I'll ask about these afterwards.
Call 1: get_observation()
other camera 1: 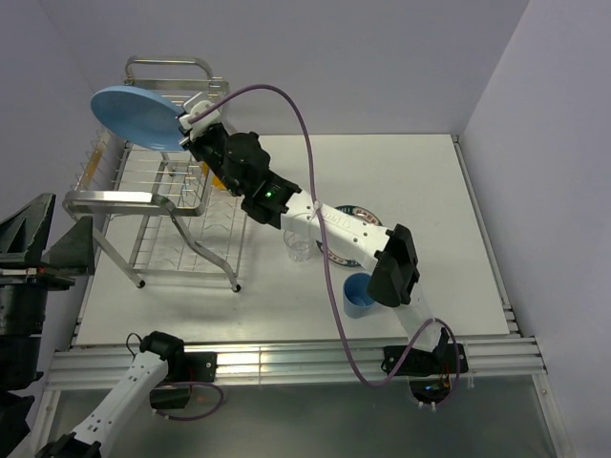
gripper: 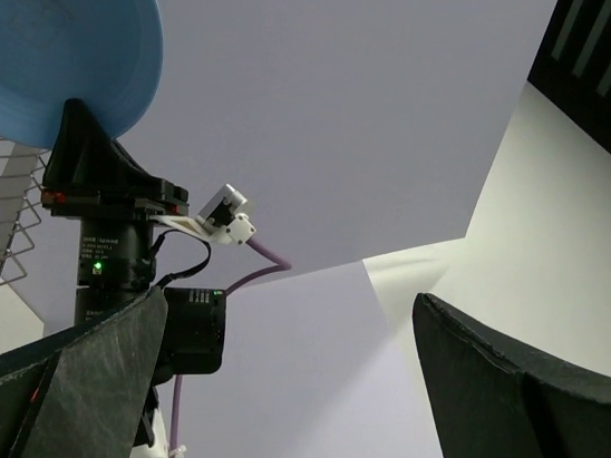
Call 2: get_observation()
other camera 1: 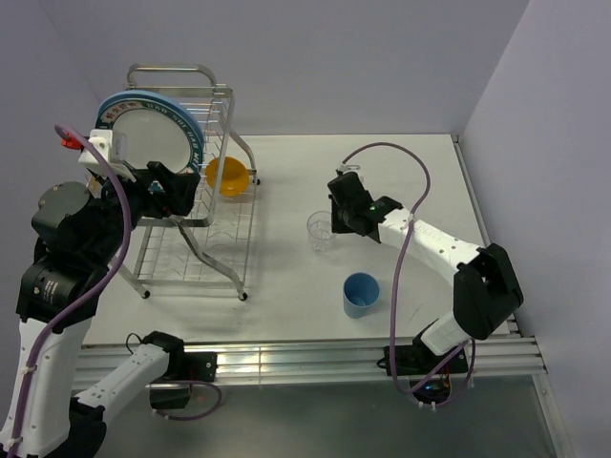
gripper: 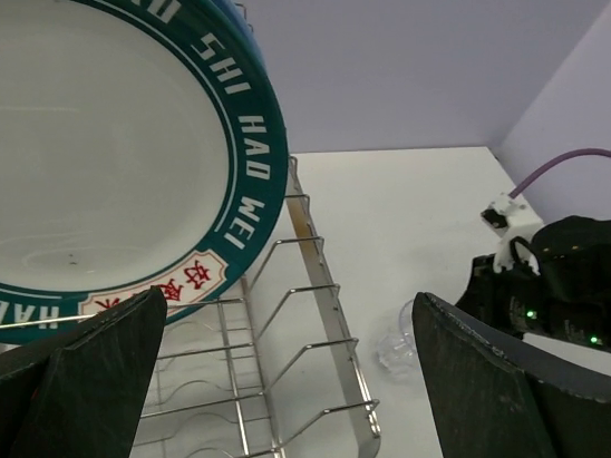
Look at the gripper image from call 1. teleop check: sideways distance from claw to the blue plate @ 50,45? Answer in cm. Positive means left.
19.3
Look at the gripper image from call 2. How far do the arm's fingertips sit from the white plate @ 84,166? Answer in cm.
12.6
